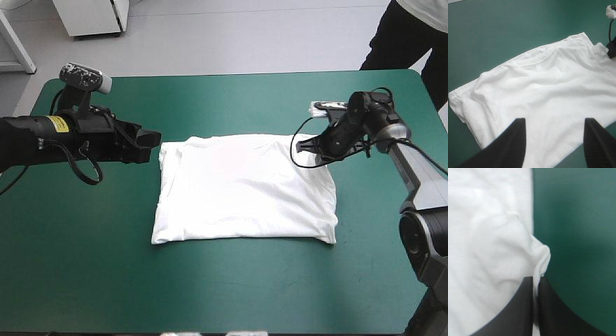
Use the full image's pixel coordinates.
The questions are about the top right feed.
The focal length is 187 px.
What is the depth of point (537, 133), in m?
0.450
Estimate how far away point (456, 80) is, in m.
0.468
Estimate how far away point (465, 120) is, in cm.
42.9
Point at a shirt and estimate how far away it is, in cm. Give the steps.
Pixel: (548, 91)
Edge pixels: (479, 146), (609, 58)
Apparent size = √((609 − 479)² + (146 − 58)²) = 157 px
Real size ≈ 42.8 cm
Distance = focal length × real size ÷ apparent size = 187 × 42.8 ÷ 157 = 51.0 cm
